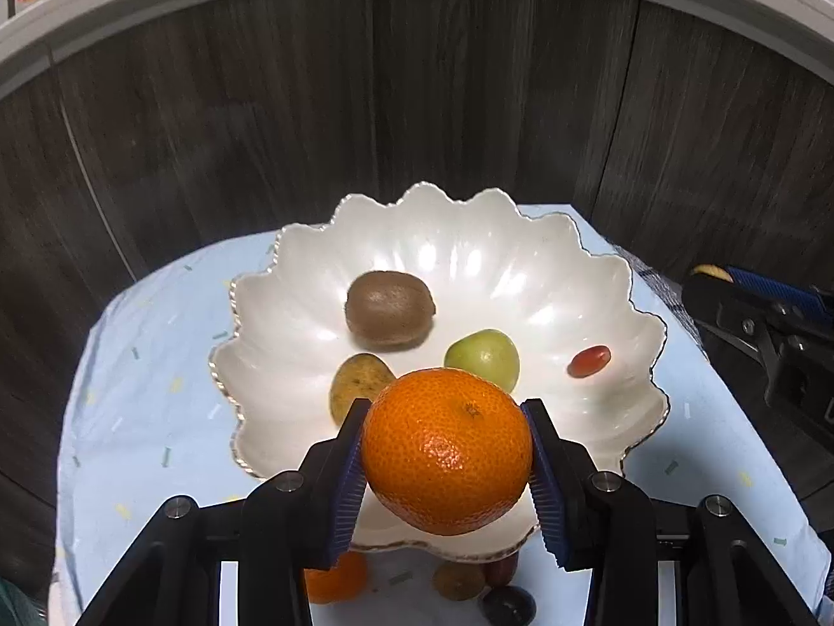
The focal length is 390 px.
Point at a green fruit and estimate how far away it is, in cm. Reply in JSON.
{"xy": [484, 355], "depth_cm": 23.0}
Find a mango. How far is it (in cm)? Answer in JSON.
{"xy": [356, 385], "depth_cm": 22.4}
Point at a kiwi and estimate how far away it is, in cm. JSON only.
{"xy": [389, 310], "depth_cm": 25.5}
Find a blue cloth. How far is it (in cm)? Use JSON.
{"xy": [133, 385], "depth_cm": 24.3}
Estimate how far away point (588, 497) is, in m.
0.072
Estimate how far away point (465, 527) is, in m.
0.085
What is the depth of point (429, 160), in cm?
56.8
